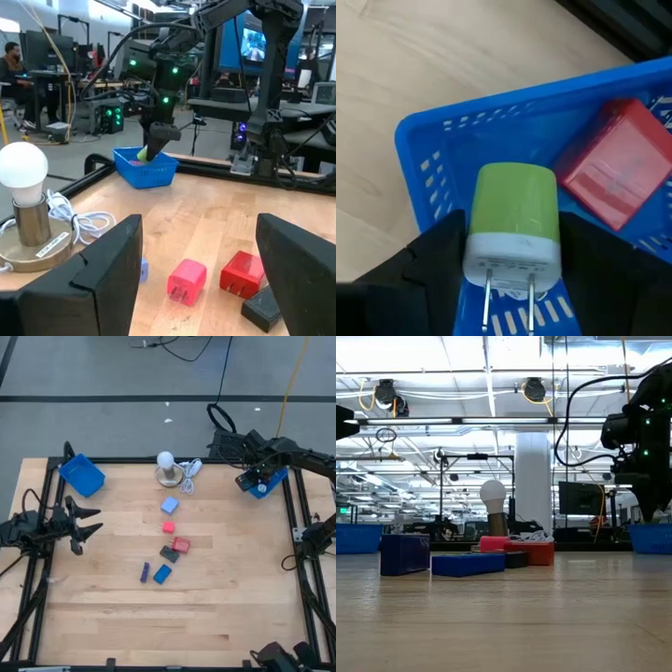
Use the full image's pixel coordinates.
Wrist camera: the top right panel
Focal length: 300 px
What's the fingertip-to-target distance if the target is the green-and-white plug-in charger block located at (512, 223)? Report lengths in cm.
That's about 2.5 cm.
